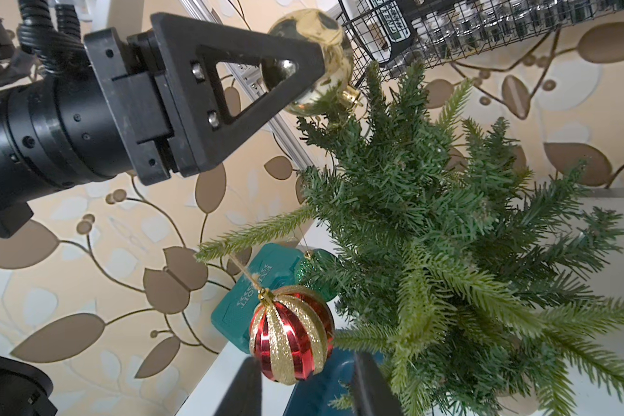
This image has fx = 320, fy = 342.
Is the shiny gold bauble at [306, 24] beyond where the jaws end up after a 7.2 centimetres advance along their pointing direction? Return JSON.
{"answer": true}
